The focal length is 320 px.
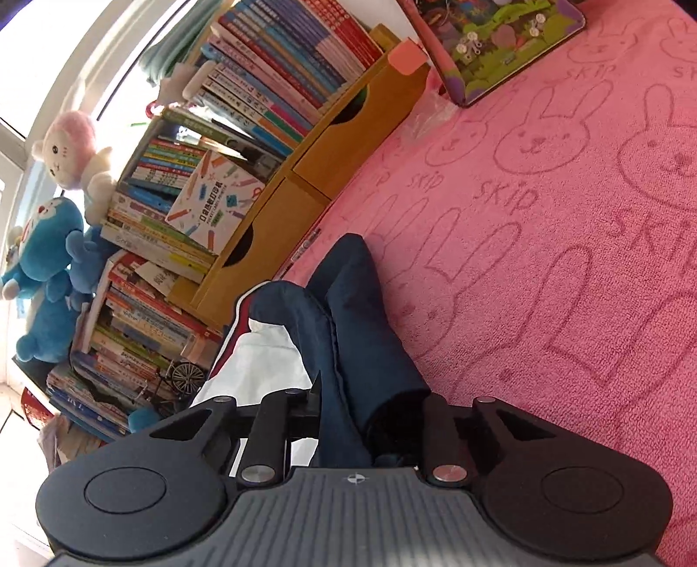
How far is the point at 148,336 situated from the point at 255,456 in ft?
1.79

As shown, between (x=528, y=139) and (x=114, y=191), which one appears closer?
(x=528, y=139)

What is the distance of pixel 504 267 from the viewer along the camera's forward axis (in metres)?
0.14

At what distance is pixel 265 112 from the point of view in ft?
1.21

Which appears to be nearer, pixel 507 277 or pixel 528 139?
pixel 507 277

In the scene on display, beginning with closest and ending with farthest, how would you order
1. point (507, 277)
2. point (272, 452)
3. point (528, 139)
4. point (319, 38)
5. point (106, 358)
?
point (272, 452) < point (507, 277) < point (528, 139) < point (319, 38) < point (106, 358)

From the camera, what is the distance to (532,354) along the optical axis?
0.11 meters

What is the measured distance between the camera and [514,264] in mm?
140

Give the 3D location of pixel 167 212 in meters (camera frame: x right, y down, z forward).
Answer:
(-0.291, -0.136, 0.432)

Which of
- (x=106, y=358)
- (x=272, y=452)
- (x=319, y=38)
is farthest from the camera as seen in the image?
(x=106, y=358)

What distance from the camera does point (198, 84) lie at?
32.9 centimetres

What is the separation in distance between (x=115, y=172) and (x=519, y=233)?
1.794 ft

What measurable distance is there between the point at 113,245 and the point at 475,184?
0.55 m

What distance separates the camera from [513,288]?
0.14 metres

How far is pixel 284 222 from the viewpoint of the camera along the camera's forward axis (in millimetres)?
415

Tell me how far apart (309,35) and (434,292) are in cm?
42.2

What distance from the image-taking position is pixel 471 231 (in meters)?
0.18

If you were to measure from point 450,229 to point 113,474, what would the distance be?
0.20m

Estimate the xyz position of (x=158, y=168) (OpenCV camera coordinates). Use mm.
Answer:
(-301, -201, 404)

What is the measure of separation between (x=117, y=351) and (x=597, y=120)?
26.84 inches

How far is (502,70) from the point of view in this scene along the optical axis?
0.753 feet

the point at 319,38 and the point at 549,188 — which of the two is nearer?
the point at 549,188

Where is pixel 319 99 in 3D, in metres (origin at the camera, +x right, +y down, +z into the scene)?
(-0.051, -0.281, 0.394)
